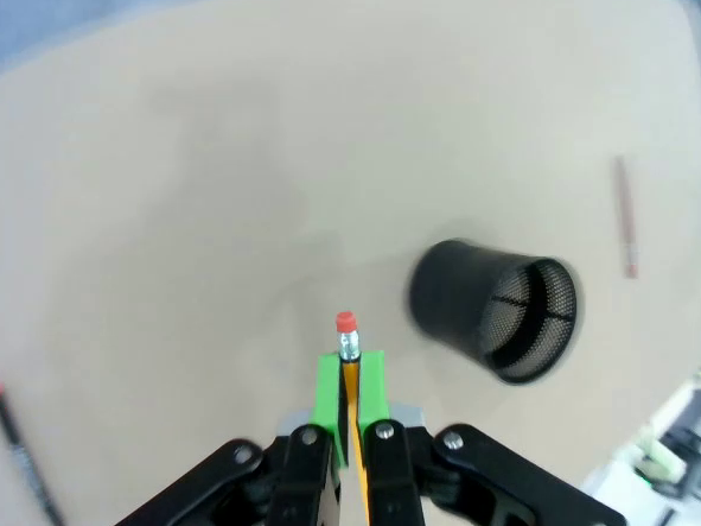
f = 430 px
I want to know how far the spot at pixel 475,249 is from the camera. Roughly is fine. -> 0.28 metres
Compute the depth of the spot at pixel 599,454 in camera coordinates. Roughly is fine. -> 0.46 metres
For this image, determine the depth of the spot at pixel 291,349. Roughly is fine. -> 0.30 metres
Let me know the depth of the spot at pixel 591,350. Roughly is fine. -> 0.41 metres
